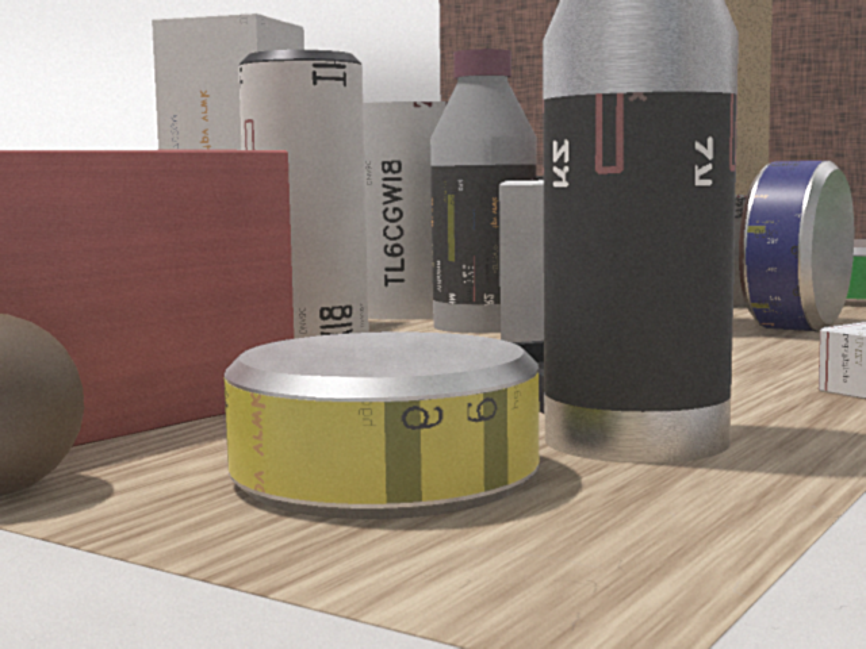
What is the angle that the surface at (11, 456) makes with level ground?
65 degrees
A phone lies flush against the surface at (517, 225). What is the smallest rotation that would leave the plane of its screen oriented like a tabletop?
90 degrees
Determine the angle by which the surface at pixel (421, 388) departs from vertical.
44 degrees
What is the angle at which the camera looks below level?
8 degrees
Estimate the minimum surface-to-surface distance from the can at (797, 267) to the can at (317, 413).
249 mm
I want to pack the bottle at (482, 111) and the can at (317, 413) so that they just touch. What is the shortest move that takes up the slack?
232 mm
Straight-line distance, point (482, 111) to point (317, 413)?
334 mm
